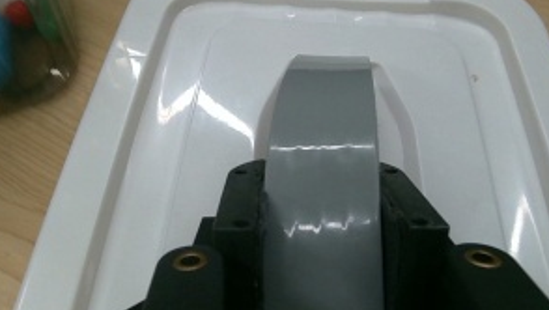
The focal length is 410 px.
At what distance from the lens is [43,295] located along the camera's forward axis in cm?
14.7

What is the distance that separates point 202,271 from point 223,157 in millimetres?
122

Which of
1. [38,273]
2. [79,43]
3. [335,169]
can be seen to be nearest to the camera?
[335,169]

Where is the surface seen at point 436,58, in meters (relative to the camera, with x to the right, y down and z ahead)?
(0.086, -0.051, 0.216)

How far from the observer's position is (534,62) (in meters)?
0.206

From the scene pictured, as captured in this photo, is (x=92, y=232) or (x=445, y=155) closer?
(x=92, y=232)

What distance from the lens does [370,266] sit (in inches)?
3.14

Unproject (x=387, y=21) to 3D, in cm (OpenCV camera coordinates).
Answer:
(6.4, -7.5, 22.9)

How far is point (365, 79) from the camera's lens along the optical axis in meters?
0.115

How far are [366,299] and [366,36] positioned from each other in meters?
0.176

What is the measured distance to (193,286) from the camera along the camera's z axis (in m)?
0.062

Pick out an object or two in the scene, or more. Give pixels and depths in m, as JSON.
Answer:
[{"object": "grey strap handle", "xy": [323, 118], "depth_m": 0.100}]

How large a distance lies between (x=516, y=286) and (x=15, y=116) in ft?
0.722

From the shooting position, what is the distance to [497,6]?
22.6cm

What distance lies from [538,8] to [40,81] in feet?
0.963

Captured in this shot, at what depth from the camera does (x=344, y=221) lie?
84 mm

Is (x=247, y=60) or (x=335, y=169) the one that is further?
(x=247, y=60)

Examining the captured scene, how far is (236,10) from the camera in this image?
233 mm
